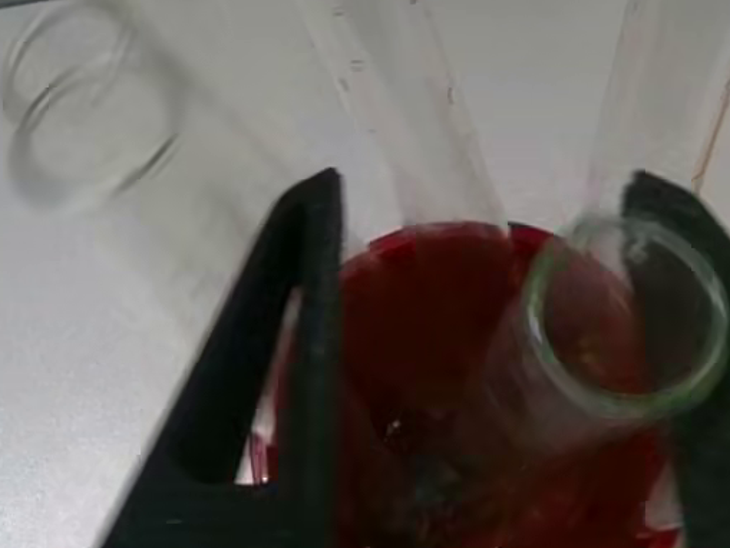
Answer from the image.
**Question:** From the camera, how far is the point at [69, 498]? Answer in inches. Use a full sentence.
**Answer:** Along the camera's viewing axis, the point at [69, 498] is 10.7in out.

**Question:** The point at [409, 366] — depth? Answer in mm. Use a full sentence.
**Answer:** From where the picture was taken, the point at [409, 366] is about 203mm away.

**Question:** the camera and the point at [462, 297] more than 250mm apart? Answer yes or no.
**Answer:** no

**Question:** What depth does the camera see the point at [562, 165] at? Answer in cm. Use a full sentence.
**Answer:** The point at [562, 165] is at a depth of 28.8cm.

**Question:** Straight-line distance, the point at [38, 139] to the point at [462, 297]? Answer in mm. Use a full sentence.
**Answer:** Between the point at [38, 139] and the point at [462, 297], the distance is 191mm.

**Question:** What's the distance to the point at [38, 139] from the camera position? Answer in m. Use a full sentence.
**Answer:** From where the picture was taken, the point at [38, 139] is about 0.322m away.

